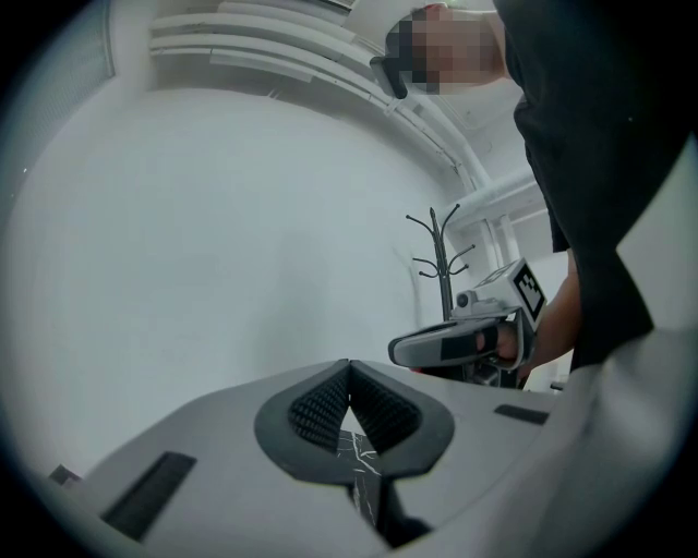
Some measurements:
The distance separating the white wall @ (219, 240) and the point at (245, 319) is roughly 0.329 m.
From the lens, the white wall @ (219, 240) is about 0.536 m away.
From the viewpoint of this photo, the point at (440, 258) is 0.796 m away.
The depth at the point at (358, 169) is 0.980 m.
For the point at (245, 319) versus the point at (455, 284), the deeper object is the point at (455, 284).
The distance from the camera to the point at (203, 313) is 0.467 m.
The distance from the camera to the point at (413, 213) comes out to 1.184 m.
